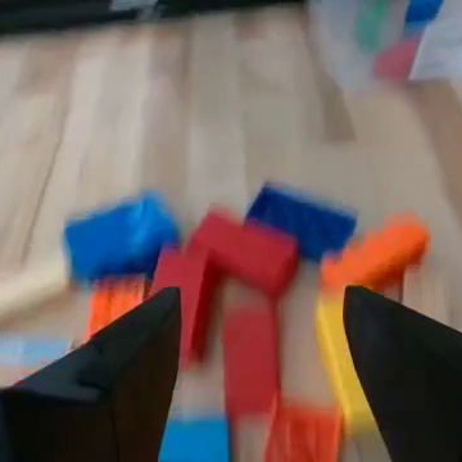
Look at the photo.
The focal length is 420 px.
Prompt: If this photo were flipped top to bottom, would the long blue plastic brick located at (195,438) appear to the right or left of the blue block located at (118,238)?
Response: Right.

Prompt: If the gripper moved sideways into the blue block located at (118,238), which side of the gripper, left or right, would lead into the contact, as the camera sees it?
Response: Left.

